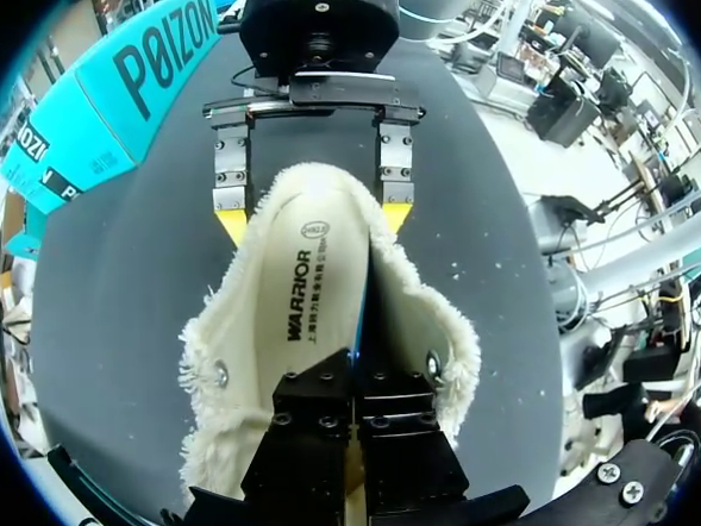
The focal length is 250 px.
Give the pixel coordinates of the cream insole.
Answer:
(304,279)

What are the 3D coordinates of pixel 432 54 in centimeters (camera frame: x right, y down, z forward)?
(14.2, -36.3, 30.7)

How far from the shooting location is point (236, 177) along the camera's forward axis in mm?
127

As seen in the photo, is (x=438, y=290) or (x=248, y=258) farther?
(x=438, y=290)

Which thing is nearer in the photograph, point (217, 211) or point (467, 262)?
point (217, 211)

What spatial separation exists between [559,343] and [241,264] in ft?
0.864

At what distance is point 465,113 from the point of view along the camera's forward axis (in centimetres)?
24.8

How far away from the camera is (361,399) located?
7.2 centimetres

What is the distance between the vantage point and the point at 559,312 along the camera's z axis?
70.4 centimetres

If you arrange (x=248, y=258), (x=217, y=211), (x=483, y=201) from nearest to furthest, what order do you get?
(x=248, y=258) < (x=217, y=211) < (x=483, y=201)

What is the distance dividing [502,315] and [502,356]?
0.107 feet

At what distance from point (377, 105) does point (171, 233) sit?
18.5 cm

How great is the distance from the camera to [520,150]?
4.175 feet

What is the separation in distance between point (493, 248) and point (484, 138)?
0.144m

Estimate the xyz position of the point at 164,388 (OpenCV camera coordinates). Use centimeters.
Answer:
(-14.2, 9.6, 13.5)

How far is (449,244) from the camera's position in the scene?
187 mm

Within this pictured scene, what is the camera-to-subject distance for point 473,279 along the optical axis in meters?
0.179

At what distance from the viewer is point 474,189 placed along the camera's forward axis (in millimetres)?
207
